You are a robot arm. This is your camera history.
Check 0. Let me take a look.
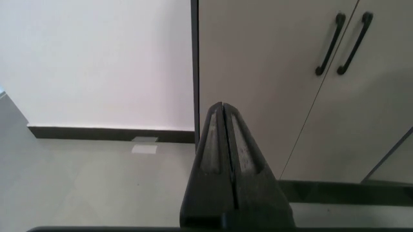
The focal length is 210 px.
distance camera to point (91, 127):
46.9 cm
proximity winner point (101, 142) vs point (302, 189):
point (302, 189)
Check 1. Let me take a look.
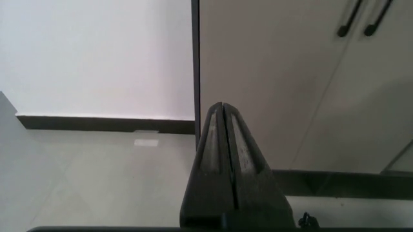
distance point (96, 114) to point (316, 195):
45.0 cm
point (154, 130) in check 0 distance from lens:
46.6 cm
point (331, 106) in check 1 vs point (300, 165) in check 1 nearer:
point (331, 106) in check 1
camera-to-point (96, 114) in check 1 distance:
43.8 cm
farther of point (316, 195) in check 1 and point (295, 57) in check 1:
point (316, 195) in check 1
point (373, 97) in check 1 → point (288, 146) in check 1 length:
12.4 cm
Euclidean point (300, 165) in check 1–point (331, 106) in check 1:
12.1 cm
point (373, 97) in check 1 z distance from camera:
26.7 cm
